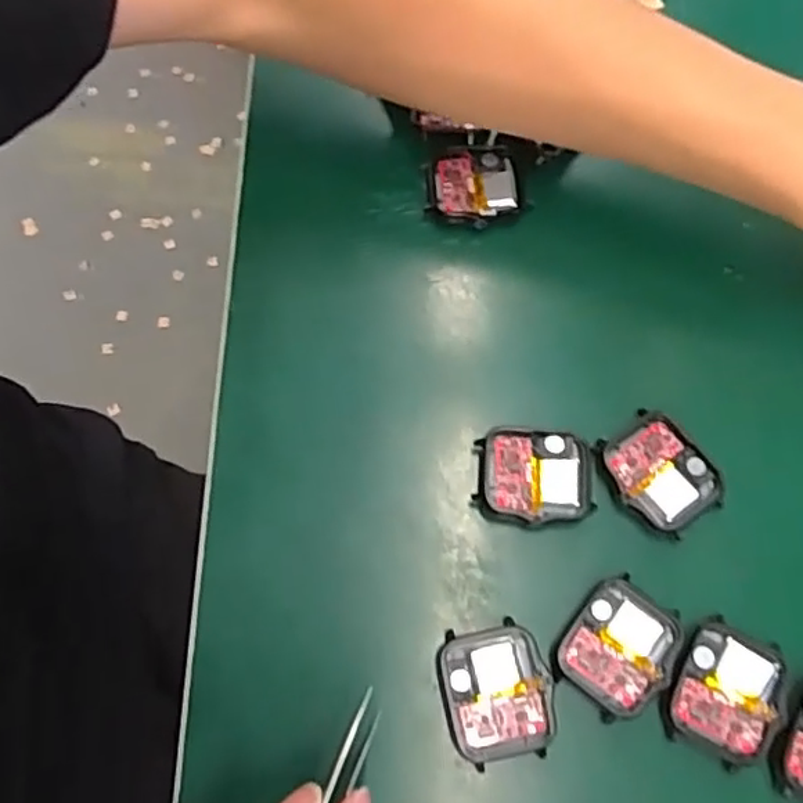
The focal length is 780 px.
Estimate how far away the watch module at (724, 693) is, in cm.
28.5
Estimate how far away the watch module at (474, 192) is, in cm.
35.7
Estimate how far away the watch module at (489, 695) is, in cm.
28.7
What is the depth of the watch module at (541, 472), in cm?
31.4
